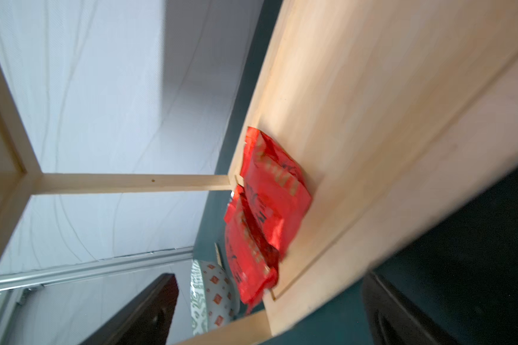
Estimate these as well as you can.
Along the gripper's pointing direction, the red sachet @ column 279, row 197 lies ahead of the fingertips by 2.3 inches.
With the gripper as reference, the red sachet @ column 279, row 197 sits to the right.
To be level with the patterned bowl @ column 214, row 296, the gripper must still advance 3.8 inches.
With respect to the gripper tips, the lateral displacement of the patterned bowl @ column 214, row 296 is 2.5 inches to the left.
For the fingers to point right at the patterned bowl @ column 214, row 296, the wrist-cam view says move down.
